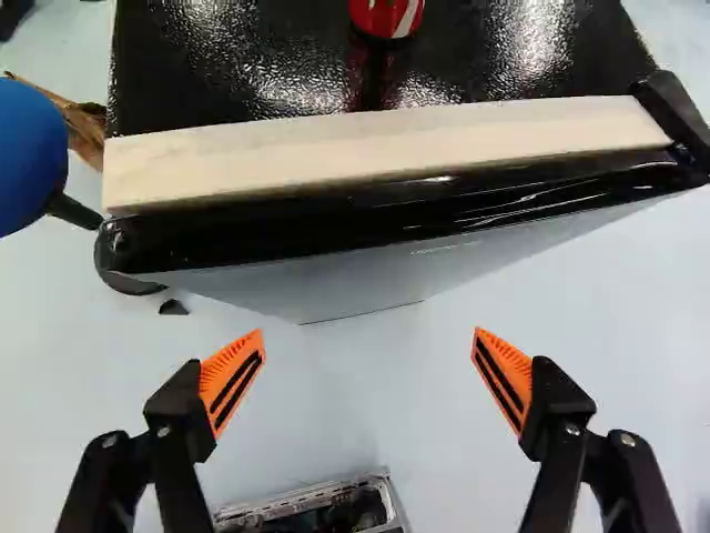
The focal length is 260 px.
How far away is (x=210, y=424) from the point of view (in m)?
0.12

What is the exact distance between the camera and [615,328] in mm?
1049

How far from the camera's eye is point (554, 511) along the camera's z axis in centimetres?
7.8

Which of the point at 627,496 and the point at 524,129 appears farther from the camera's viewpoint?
the point at 524,129

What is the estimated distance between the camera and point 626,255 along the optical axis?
1.13 m

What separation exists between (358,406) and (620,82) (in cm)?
91.3

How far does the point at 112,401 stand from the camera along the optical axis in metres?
0.78

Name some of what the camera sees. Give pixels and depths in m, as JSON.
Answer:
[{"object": "pale edge strip", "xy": [378, 150], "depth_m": 0.183}, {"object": "red can", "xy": [385, 14], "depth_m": 0.187}]

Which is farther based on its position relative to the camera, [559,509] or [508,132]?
[508,132]

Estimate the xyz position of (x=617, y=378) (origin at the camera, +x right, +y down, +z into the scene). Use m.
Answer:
(0.974, 0.391, 1.004)

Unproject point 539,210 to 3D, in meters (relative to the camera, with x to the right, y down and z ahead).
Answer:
(0.137, -0.052, 0.208)

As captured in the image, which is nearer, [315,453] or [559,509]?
[559,509]

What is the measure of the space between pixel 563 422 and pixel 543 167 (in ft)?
0.58

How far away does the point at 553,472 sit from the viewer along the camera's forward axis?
89 mm

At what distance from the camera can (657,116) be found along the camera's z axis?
8.46 inches

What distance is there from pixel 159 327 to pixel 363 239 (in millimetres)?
947

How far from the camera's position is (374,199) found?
18.1 centimetres

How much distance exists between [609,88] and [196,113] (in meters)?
0.34
